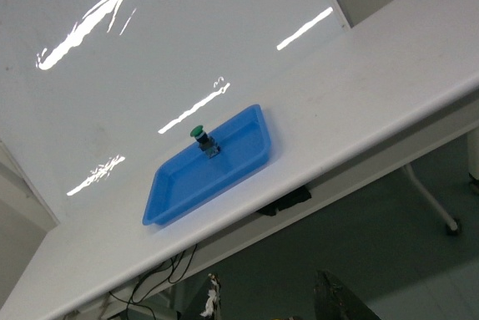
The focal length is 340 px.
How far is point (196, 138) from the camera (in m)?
0.770
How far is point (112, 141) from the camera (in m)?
1.088
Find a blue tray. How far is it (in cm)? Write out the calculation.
Location: (191, 178)
Opposite edges: (146, 207), (267, 129)
Apparent size = √((267 - 146)² + (207 - 129)²) = 144 px
True size ≈ 32.0 cm
Depth = focal length · true size / apparent size = 340 · 32.0 / 144 = 75.6 cm
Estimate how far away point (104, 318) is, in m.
0.949
